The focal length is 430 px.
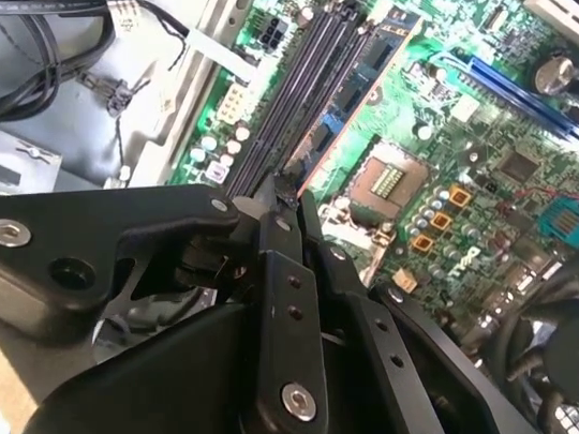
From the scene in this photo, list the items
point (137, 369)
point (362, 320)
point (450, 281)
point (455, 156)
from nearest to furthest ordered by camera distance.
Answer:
1. point (137, 369)
2. point (362, 320)
3. point (455, 156)
4. point (450, 281)

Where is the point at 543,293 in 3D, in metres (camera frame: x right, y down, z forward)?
(0.145, 0.044, 0.248)

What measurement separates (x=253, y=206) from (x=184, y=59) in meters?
0.144

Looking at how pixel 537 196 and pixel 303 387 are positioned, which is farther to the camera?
pixel 537 196

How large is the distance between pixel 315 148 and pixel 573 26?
158 millimetres

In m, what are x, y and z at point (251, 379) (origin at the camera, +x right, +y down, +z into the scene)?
(-0.006, 0.026, 0.066)

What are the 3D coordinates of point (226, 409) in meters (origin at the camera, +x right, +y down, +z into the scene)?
(-0.010, 0.030, 0.064)

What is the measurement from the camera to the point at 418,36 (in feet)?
0.763

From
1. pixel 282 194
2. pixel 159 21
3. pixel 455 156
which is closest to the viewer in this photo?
pixel 282 194

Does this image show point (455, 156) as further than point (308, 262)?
Yes

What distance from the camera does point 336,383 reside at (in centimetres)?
8.1

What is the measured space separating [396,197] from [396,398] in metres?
0.207

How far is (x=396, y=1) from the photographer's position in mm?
224

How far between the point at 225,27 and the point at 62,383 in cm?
21.4

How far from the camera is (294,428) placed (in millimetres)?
59

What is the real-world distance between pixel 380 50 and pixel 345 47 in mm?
67

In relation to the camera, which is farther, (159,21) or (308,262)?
(159,21)

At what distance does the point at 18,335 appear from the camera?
6.4cm

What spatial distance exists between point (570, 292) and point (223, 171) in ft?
0.665

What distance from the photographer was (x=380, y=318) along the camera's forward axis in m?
0.097

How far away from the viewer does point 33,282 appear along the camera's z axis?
0.062 metres

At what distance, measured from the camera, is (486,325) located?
0.315 m

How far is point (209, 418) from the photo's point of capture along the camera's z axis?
6.1cm
